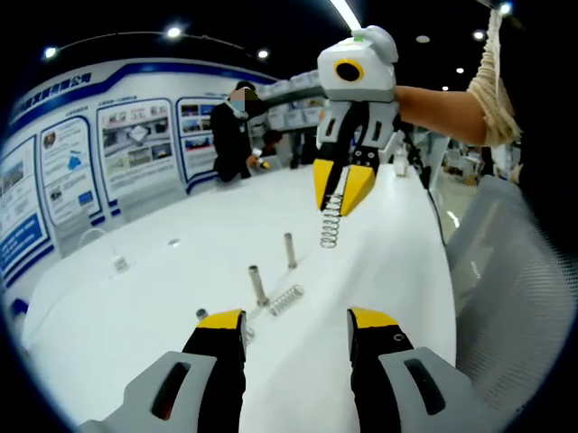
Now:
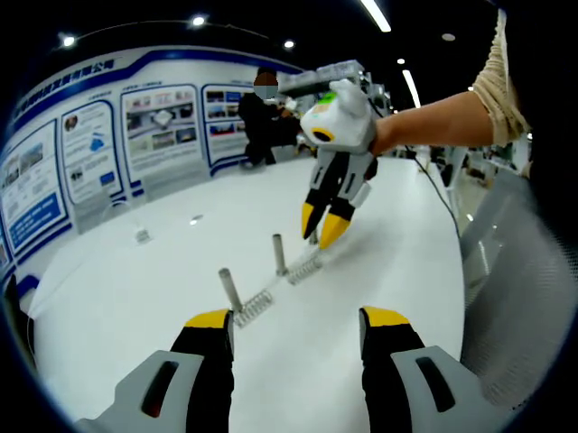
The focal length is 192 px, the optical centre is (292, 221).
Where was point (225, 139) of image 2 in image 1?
[200, 154]
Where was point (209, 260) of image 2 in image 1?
[191, 288]
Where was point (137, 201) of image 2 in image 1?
[116, 222]
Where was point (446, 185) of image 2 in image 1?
[426, 187]
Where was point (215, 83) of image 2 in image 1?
[189, 96]
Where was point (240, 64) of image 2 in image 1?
[214, 76]
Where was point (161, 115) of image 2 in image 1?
[136, 130]
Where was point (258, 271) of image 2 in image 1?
[243, 298]
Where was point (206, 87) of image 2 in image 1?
[180, 101]
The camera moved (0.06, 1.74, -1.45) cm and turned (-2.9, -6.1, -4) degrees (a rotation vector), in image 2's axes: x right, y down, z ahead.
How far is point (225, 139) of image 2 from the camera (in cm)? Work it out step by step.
In image 1: (200, 154)
Lens distortion: too large to triangulate
Depth by eye ≈ 223.8 cm
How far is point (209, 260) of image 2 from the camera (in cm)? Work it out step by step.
In image 1: (191, 288)
Lens distortion: too large to triangulate
Depth by eye ≈ 29.9 cm
